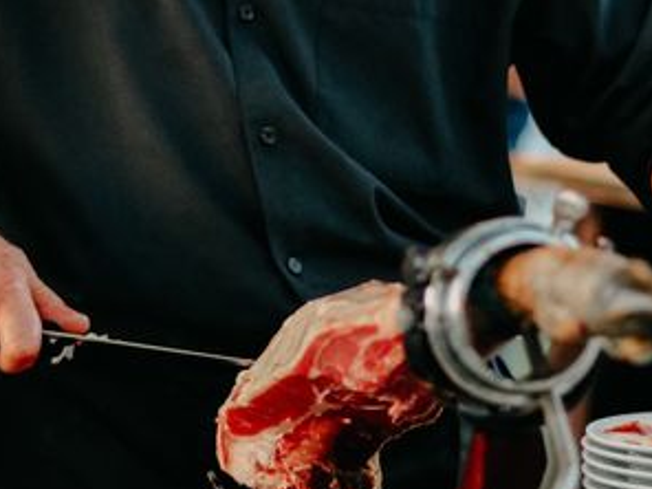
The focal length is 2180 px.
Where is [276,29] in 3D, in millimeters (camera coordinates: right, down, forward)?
(-61, -265, 2697)

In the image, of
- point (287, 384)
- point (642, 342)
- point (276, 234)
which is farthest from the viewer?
point (276, 234)

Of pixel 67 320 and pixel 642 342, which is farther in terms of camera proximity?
pixel 67 320

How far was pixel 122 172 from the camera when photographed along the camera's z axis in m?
2.69

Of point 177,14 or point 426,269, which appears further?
point 177,14

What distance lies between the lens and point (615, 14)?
9.47 ft

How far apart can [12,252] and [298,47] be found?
2.06 feet

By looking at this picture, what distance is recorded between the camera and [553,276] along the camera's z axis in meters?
1.61

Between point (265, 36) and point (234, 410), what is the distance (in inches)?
28.6

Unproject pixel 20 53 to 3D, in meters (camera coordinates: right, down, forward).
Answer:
(-0.38, -0.24, 2.72)

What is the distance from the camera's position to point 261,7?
2.70 metres

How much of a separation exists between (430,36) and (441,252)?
111 cm

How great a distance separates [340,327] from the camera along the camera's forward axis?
1.98 meters

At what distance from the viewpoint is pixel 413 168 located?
277 centimetres

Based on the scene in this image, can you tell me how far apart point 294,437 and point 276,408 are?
4 cm

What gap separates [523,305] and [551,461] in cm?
12

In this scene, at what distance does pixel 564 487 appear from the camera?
160 centimetres

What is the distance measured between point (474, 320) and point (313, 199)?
3.29 feet

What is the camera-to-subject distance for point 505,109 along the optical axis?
2.87 m

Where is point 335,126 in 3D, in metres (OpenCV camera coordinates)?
(0.01, -0.15, 2.73)

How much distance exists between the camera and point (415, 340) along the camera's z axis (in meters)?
1.72

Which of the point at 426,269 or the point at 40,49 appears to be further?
the point at 40,49

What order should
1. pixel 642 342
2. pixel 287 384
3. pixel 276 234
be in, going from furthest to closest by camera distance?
pixel 276 234
pixel 287 384
pixel 642 342
